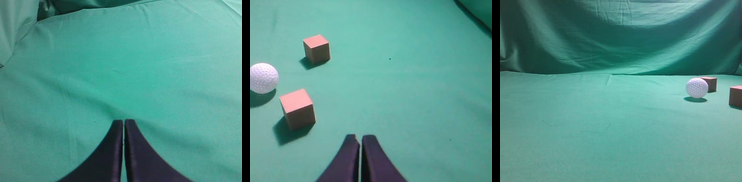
### Point (x=320, y=158) vs point (x=349, y=110): is the first one nearer the camera? Write 1 for yes and 0 for no.
1

### camera to the ball located at (x=262, y=77) distance pls
Use a full sentence.
In camera coordinates, the ball located at (x=262, y=77) has a depth of 32 centimetres.

### Next, the distance between point (x=417, y=123) and the ball located at (x=262, y=77). Use a full sentence.
The 3D distance between point (x=417, y=123) and the ball located at (x=262, y=77) comes to 20 centimetres.

### Let me know the depth of point (x=452, y=94). Use a full sentence.
In this image, the depth of point (x=452, y=94) is roughly 35 centimetres.

### does point (x=258, y=115) sit closer to the lens than point (x=301, y=3) does
Write 1 for yes and 0 for no.
1

